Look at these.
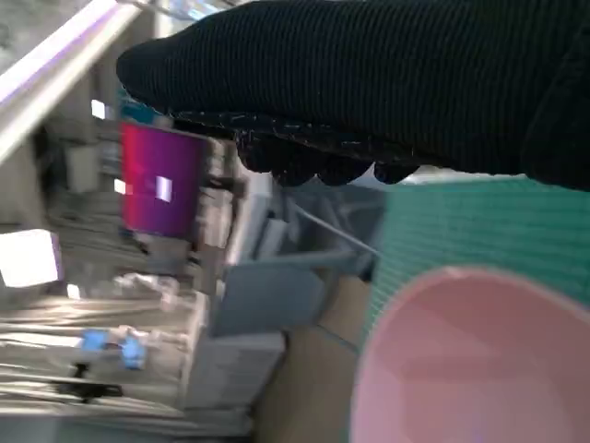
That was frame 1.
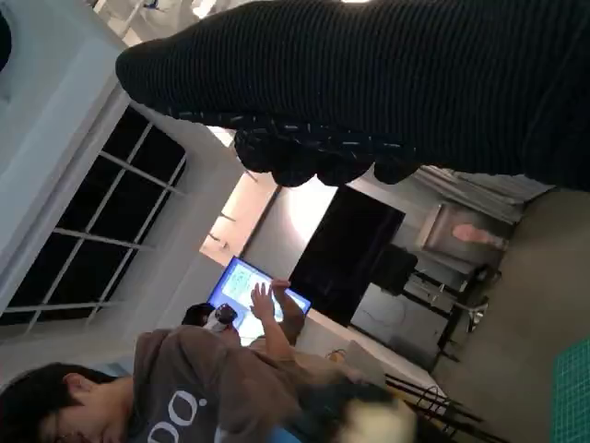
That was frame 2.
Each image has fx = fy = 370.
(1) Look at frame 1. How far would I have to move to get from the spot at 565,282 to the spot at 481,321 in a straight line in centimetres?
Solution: 11
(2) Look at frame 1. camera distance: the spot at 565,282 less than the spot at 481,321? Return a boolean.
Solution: false
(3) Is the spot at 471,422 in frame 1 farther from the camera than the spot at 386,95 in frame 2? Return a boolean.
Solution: true
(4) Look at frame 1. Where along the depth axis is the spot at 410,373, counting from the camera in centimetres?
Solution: 27
